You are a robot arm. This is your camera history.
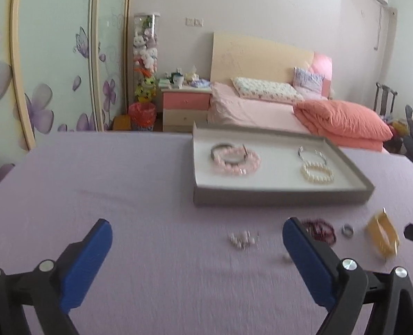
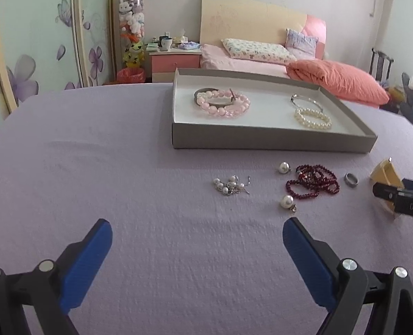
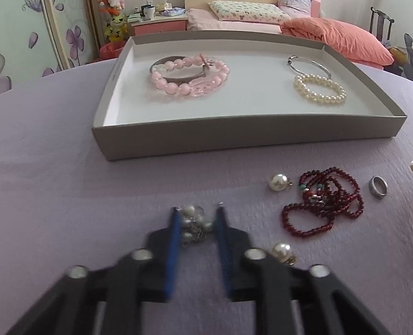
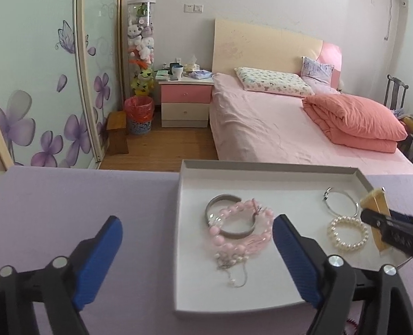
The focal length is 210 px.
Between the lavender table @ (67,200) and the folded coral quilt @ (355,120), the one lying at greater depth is the folded coral quilt.
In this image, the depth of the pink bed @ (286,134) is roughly 43.8in.
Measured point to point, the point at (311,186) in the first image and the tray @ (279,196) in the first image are 4.2in apart.
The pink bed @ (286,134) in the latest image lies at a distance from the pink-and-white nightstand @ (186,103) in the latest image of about 39.4in.
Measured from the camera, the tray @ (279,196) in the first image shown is 11.0in away.
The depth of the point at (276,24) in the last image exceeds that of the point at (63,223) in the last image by 57.8in.
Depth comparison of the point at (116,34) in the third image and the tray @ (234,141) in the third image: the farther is the point at (116,34) in the third image.
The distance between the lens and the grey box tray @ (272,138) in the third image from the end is 9.7in.
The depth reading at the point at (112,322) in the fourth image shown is 5.8in.
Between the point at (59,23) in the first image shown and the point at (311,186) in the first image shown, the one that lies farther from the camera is the point at (59,23) in the first image shown.
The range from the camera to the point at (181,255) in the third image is 4.5in.
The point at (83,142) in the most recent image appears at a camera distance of 47.6in.
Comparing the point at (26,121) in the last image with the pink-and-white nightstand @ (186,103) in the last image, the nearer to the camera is the point at (26,121) in the last image.
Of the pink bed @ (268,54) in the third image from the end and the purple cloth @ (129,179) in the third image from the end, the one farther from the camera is the pink bed.
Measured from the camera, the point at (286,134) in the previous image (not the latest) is 6.2in away.
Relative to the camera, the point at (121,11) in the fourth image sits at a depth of 57.1in.
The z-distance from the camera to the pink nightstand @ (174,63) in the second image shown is 68.4in.
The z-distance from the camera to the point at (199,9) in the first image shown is 67.2in.
